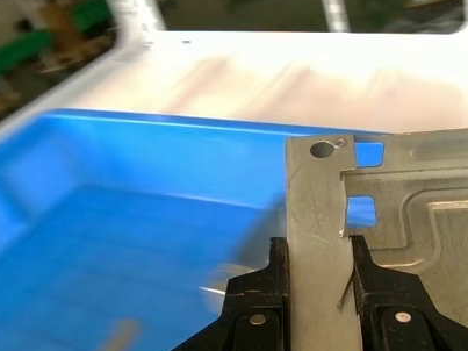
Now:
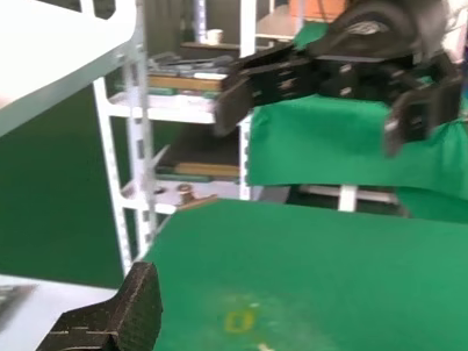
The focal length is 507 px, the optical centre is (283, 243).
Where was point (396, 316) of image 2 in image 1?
out of view
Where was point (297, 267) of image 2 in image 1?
out of view
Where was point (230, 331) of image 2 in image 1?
out of view
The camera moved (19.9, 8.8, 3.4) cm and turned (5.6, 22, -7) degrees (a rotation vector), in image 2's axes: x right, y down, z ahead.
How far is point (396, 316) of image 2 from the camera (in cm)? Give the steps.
In image 1: out of view, so can't triangulate
Depth by eye ≈ 58.9 cm
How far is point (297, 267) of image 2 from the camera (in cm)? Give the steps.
In image 1: out of view, so can't triangulate
Depth by eye ≈ 65.9 cm
